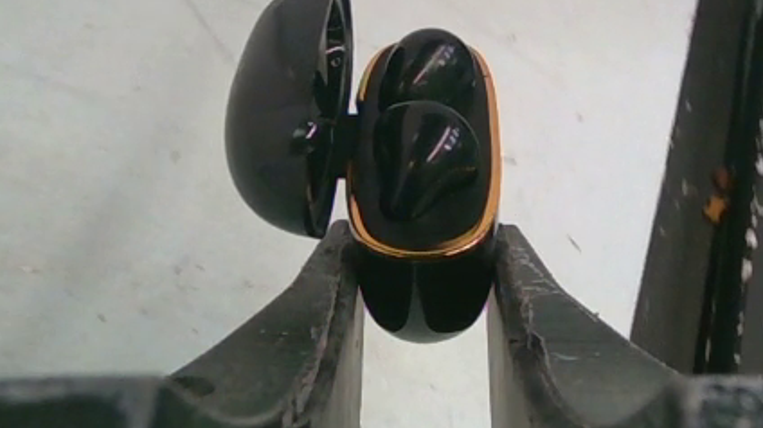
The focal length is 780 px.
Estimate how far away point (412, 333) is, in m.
0.118
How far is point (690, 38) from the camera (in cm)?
33.4
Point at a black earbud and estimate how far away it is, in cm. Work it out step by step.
Pixel: (423, 135)
Edges: (377, 165), (481, 153)
Size in pixels = √((481 - 377)² + (165 - 153)²) = 105 px
True size ≈ 1.5 cm
Distance = focal length × true size / size in pixels = 780 × 1.5 / 105 = 11.1 cm
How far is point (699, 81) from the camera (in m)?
0.332
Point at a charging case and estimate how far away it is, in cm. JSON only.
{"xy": [301, 148], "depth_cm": 10.4}
